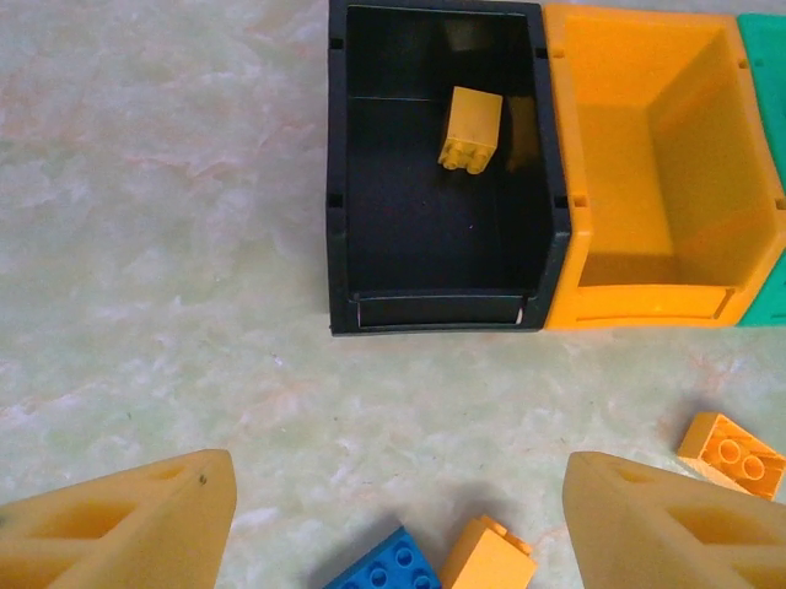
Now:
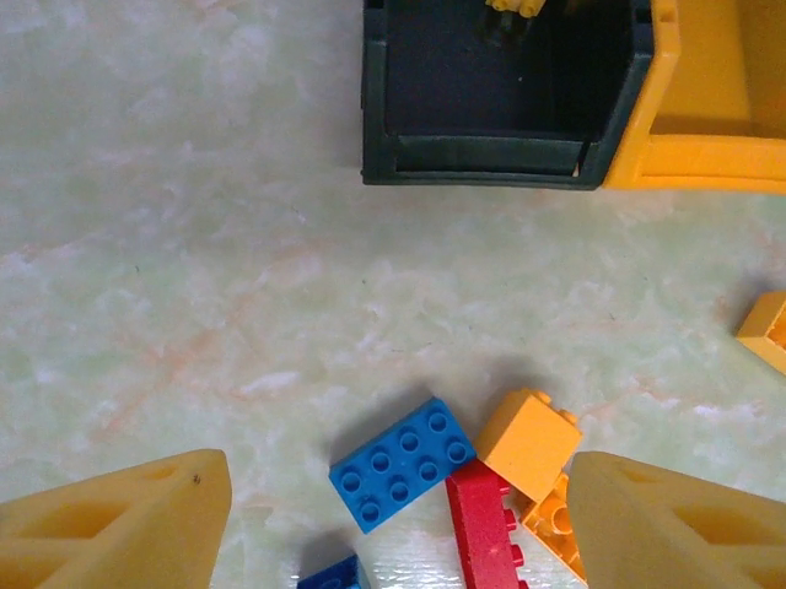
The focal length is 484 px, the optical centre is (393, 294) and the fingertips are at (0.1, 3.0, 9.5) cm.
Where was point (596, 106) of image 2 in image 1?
[531, 265]
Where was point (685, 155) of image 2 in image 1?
[612, 301]
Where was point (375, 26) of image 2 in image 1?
[336, 222]
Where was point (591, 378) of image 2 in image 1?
[547, 500]
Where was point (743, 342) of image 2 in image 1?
[683, 460]
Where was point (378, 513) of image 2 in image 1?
out of view
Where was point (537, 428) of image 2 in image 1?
[494, 559]
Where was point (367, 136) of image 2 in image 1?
[333, 301]
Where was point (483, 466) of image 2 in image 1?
out of view
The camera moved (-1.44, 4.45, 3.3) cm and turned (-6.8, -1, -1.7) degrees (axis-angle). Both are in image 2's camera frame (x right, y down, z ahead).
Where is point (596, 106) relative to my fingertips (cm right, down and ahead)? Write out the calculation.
In image 1: (531, 265)
Lens distortion: small
Without the rotation = (531, 265) rotated by (6.8, 1, 1.7) degrees = (544, 211)
Shift in y = 211 − 106 = 105 px
Pixels from centre = 211 − 294 = -83 px
Depth = (focal length × move down − pixels from centre × move ahead) ÷ shift = (484 × 4.45 − (-83) × 3.3) ÷ 105 = (2153.8 − (-273.9)) ÷ 105 = 2427.7 ÷ 105 = 23.1 cm
Right of the camera ≈ 9.8 cm
Down from the camera ≈ -9.0 cm
From the fingertips = (right, down, depth) − fingertips = (9.8, -9.0, 23.1) − (0.1, 3.0, 9.5) = (9.7, -12.0, 13.6) cm
Would closing now pinch that exact spot? no
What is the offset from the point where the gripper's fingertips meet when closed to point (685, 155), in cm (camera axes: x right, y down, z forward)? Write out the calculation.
In image 1: (612, 301)
Lens distortion: small
Without the rotation = (612, 301) rotated by (6.8, 1, 1.7) degrees = (624, 250)
Shift in y = 250 − 155 = 95 px
Pixels from centre = 250 − 294 = -44 px
Depth = (focal length × move down − pixels from centre × move ahead) ÷ shift = (484 × 4.45 − (-44) × 3.3) ÷ 95 = (2153.8 − (-145.2)) ÷ 95 = 2299 ÷ 95 = 24.2 cm
Right of the camera ≈ 14.8 cm
Down from the camera ≈ -7.0 cm
From the fingertips = (right, down, depth) − fingertips = (14.8, -7.0, 24.2) − (0.1, 3.0, 9.5) = (14.7, -10.0, 14.7) cm
Would closing now pinch that exact spot? no
